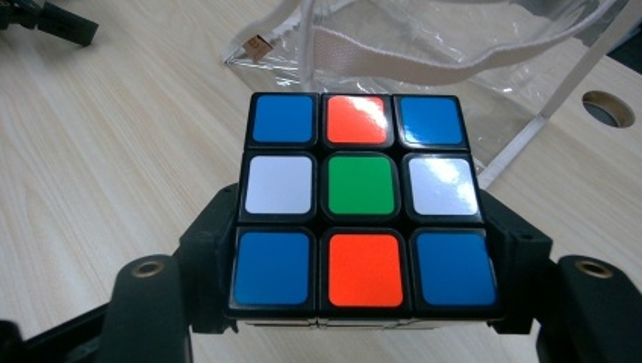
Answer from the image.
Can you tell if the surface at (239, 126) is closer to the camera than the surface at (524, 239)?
no
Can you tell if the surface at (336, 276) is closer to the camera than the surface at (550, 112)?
yes
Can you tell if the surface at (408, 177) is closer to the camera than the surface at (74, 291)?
yes
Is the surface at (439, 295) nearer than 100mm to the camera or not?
yes
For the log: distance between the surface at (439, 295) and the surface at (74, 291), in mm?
around 225mm
